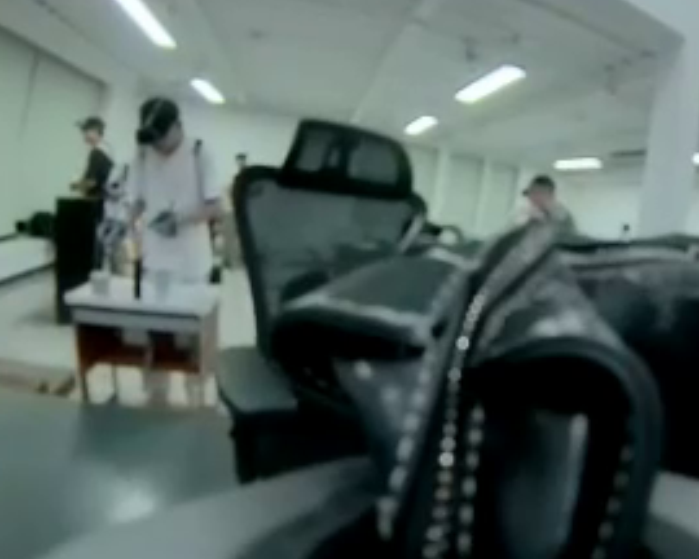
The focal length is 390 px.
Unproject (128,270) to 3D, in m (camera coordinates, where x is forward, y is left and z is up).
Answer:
(1.707, 0.975, 0.030)

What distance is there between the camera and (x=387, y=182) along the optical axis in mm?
982

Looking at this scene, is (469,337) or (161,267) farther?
(161,267)

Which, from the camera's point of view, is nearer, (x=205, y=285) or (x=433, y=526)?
(x=433, y=526)

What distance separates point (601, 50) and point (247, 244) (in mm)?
3083

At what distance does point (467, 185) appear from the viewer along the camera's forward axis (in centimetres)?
459.1

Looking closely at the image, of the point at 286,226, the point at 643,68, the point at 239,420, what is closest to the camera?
the point at 239,420

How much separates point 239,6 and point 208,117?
1804mm

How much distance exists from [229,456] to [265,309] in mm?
949

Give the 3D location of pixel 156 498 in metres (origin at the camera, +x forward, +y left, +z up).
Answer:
(1.202, 0.655, -0.700)

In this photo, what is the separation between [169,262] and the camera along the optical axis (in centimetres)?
172.5

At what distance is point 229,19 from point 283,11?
588mm

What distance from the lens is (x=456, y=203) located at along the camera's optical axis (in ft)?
15.193

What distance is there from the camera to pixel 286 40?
331.3 cm

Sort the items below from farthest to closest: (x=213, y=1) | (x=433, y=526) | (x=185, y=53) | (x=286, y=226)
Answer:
1. (x=185, y=53)
2. (x=213, y=1)
3. (x=286, y=226)
4. (x=433, y=526)

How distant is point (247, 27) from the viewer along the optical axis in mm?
3161

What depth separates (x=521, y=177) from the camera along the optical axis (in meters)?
4.229

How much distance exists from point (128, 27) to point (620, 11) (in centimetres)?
395.6

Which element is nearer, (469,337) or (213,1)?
(469,337)

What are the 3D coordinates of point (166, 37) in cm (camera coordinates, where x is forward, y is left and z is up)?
(297.3, 163.4, 196.0)

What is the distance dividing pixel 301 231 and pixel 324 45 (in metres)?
3.158

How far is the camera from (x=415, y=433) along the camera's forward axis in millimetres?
75

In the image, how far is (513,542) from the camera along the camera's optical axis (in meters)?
0.068
